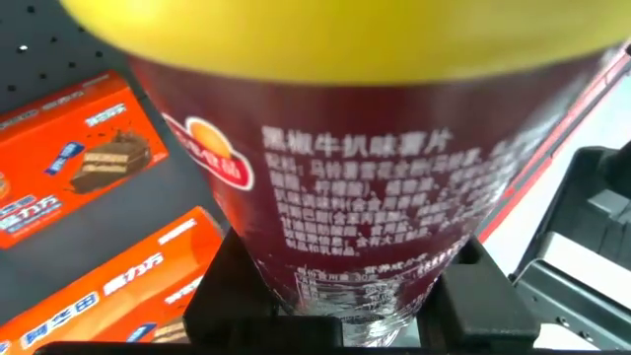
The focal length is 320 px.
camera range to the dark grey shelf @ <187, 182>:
35cm.
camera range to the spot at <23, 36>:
26cm.
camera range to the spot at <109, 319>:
17cm.
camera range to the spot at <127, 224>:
32cm.
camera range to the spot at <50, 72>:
28cm.
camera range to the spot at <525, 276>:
40cm.
